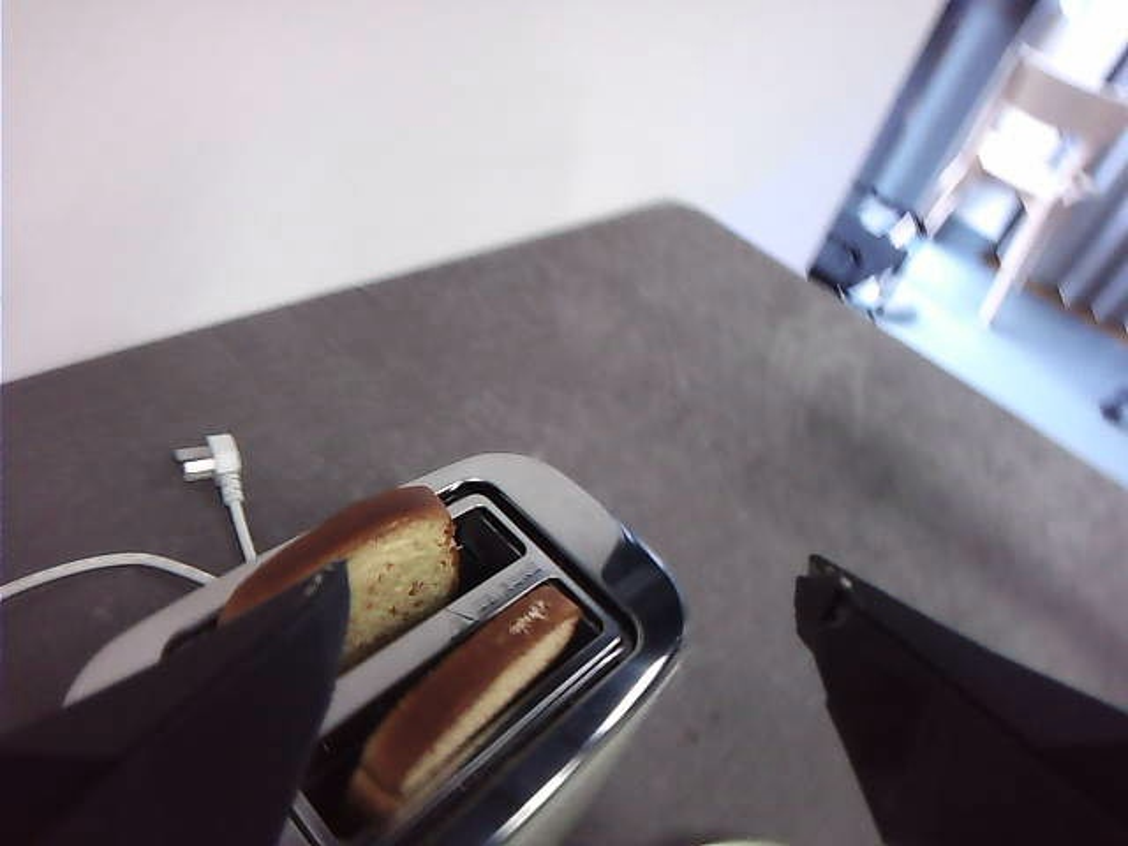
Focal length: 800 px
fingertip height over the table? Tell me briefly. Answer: I'd estimate 14.9 inches.
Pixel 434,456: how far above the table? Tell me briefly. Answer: It's 0.0 inches up.
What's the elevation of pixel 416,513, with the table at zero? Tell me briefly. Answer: Its height is 8.6 inches.
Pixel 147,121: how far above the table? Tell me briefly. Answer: It's 7.7 inches up.
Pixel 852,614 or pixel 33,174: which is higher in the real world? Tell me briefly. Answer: It's pixel 852,614.
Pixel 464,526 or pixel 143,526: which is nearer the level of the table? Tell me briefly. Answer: It's pixel 143,526.
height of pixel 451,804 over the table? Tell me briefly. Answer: Its height is 7.0 inches.
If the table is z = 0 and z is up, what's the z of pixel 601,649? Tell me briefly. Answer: Its height is 7.1 inches.
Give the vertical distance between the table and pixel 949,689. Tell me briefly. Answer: It's 16.6 inches up.
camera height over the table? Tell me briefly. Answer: The camera is at 19.0 inches.
